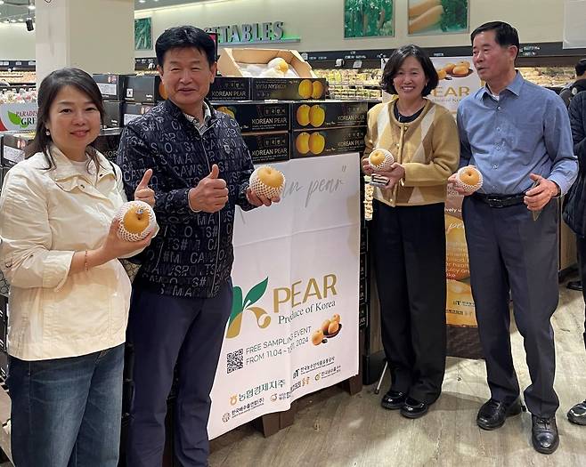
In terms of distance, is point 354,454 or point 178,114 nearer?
point 178,114

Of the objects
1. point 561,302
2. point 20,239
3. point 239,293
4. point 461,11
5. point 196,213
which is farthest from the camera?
point 461,11

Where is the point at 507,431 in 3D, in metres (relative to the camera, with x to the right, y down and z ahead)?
(1.02, 0.94, 3.06)

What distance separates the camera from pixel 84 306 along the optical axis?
1679 mm

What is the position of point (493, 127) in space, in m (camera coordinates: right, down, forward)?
(0.89, -0.47, 2.86)

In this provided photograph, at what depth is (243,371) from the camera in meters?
2.80

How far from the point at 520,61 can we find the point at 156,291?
8437 millimetres

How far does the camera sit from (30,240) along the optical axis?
1598mm

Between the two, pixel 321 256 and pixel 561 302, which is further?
pixel 561 302

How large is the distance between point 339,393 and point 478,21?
8.04 meters

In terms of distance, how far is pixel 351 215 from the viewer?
3.19 m

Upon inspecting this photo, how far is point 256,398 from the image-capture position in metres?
2.87

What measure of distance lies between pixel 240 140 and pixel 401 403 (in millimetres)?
1748

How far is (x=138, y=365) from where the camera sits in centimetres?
217

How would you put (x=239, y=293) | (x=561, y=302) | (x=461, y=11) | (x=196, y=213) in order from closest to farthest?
1. (x=196, y=213)
2. (x=239, y=293)
3. (x=561, y=302)
4. (x=461, y=11)

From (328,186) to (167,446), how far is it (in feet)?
4.42

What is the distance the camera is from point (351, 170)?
124 inches

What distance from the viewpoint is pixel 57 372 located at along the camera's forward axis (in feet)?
5.45

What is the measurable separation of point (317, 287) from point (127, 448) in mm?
1219

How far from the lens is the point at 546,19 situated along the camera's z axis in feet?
30.3

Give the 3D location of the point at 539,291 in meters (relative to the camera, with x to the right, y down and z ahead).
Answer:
(1.09, 0.26, 2.87)

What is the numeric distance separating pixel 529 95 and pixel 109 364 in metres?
2.08

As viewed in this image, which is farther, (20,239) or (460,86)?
(460,86)
